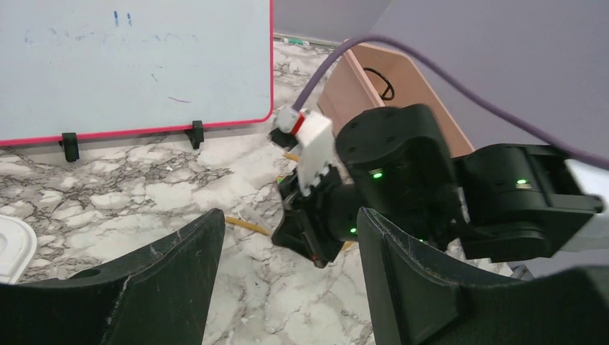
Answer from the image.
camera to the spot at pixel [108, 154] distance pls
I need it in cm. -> 39.5 cm, roughly.
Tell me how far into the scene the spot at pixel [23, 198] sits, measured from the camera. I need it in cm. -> Around 32.5 cm.
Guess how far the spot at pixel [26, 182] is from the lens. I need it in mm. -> Approximately 334 mm.
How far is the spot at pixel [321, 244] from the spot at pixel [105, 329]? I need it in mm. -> Approximately 258 mm.
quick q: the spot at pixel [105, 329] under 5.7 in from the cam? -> Yes.
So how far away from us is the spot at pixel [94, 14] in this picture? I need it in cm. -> Somewhere near 34.3 cm.
